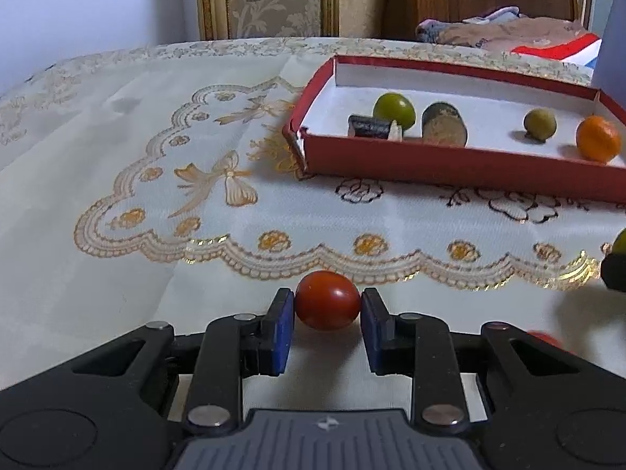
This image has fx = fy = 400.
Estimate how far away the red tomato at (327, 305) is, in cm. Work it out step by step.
True span ~ 2.4 cm
Edge pixels: (327, 270), (327, 331)
Span in pixels = 331 - 270 = 61 px
Depth = focal length * true span / span in pixels = 400 * 2.4 / 61 = 15.7 cm
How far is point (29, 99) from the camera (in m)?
0.459
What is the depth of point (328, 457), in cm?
5.1
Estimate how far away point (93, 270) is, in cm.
19.9
